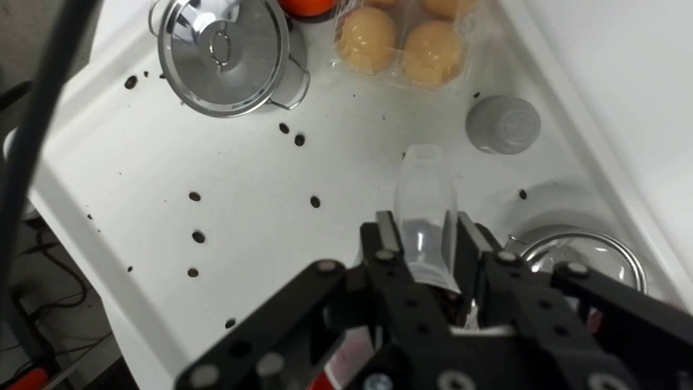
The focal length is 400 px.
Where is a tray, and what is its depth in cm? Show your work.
Location: (136, 152)
Edges: (45, 218), (599, 133)
Apparent span = √((599 − 45)² + (218 − 133)²) = 560 px
Real span ≈ 49.7 cm
Distance = focal length × real span ÷ apparent span = 400 × 49.7 ÷ 560 = 35.5 cm
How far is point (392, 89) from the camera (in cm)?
33.0
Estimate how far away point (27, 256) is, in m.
1.33
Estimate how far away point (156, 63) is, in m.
0.36
